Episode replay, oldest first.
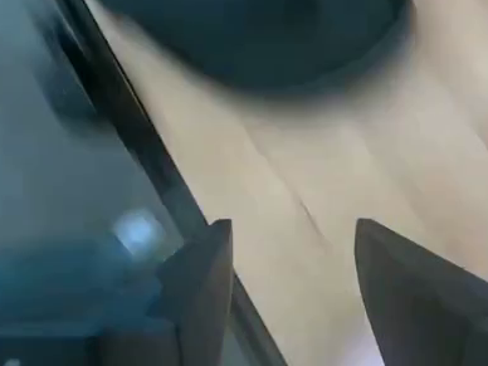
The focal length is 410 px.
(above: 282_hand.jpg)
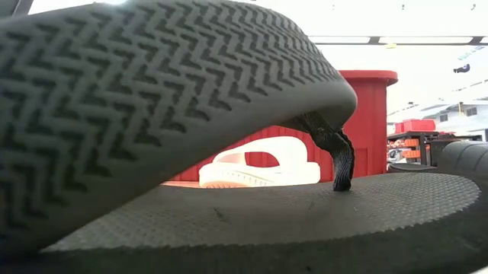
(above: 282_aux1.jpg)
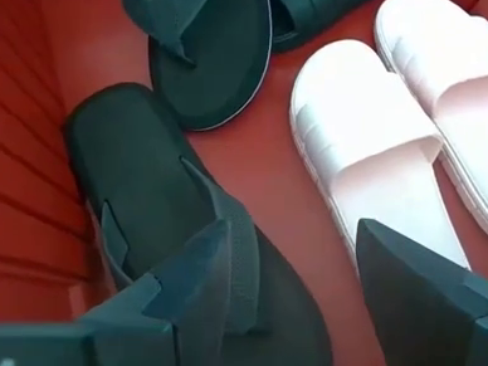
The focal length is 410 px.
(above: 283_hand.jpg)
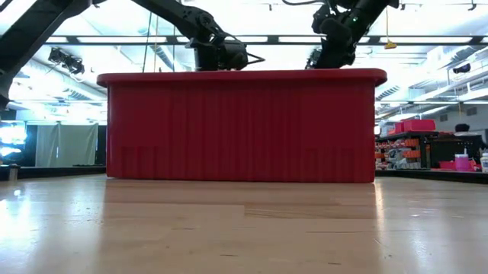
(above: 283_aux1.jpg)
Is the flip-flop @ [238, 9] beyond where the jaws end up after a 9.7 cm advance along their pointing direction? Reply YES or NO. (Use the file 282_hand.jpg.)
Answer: YES
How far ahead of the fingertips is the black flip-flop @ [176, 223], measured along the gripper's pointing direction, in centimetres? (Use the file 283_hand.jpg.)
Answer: 16.9 cm
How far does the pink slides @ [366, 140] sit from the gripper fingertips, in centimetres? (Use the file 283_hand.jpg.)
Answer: 20.3 cm
